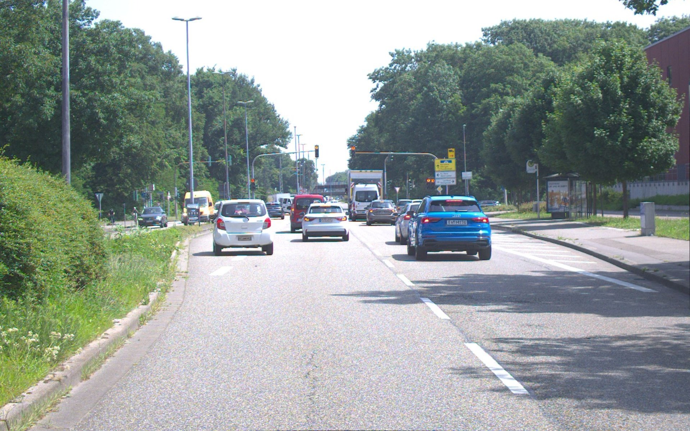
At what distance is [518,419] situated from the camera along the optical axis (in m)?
8.41

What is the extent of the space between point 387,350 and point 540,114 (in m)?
58.5

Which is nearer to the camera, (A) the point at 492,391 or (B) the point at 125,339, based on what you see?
(A) the point at 492,391

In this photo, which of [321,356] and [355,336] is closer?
[321,356]

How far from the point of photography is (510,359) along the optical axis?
11600mm

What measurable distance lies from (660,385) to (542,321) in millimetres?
5294

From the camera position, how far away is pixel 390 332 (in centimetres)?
1396

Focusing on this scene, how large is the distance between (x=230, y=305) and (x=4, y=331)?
25.2 feet

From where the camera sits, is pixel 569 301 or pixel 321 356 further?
pixel 569 301

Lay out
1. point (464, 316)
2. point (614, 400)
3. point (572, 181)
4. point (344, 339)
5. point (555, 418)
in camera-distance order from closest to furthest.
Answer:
point (555, 418) < point (614, 400) < point (344, 339) < point (464, 316) < point (572, 181)

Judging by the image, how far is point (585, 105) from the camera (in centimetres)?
5489

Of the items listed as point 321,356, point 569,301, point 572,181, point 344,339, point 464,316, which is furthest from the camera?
point 572,181

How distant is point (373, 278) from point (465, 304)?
552 cm

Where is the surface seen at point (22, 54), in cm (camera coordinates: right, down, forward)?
(-1238, -602, 4751)

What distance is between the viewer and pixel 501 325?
14.8 meters

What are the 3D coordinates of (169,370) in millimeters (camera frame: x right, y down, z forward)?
(-1510, 1381, 10749)

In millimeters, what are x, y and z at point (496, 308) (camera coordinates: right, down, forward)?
(2130, 1338, 17010)

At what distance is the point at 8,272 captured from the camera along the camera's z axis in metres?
11.0

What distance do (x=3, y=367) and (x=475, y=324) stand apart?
292 inches

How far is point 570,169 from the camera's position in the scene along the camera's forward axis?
62714mm

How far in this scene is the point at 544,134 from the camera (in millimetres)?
69000

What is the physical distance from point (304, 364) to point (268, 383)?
1.22m

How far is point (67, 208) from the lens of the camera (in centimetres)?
1414
